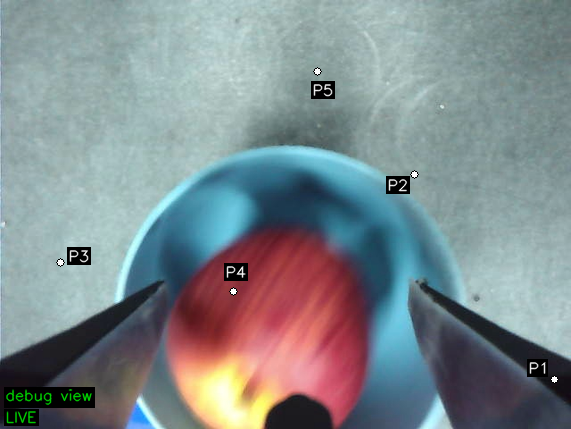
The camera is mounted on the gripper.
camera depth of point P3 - 8.6 inches
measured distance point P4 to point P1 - 3.6 inches
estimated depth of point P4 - 5.3 inches
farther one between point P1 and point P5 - point P5
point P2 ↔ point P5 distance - 2.5 inches
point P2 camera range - 7.2 inches
